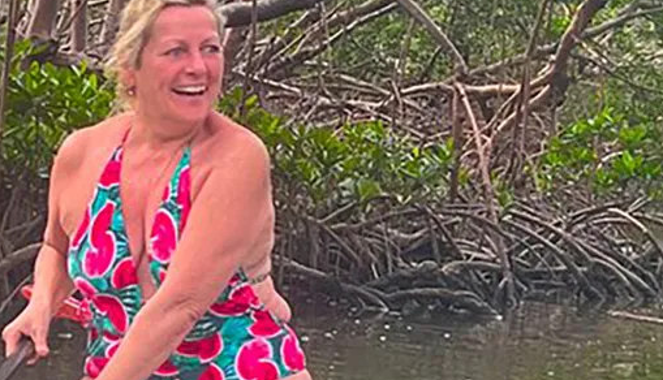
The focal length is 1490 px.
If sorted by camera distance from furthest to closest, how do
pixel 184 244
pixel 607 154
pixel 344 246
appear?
pixel 607 154 > pixel 344 246 > pixel 184 244

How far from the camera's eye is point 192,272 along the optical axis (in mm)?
2375

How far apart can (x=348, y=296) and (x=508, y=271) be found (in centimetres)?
105

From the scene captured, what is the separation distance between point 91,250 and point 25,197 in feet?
14.1

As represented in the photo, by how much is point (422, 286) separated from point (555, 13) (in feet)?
15.7

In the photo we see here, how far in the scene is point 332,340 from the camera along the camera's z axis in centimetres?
696

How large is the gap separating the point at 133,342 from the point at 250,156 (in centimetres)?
36

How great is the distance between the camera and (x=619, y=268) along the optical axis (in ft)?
31.6

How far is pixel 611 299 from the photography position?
9.60 metres

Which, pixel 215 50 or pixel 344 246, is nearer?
pixel 215 50

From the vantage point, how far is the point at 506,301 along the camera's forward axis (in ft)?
28.2

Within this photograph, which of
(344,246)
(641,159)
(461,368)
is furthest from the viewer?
(641,159)

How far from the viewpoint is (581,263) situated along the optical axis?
31.4 ft

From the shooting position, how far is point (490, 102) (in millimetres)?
10525

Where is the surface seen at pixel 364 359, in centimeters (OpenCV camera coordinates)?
(14, 74, 646)

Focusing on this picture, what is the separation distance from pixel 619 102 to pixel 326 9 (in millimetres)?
3904

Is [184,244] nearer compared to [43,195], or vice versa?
[184,244]

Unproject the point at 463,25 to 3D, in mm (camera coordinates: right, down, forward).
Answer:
(990, -1239, 11216)

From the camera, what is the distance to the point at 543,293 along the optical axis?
954 centimetres

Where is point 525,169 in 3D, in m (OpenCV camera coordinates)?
(1.29, -0.13, 9.91)

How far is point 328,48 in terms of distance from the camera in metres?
10.8

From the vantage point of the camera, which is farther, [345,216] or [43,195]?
[345,216]

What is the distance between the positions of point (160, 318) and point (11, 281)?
448 centimetres
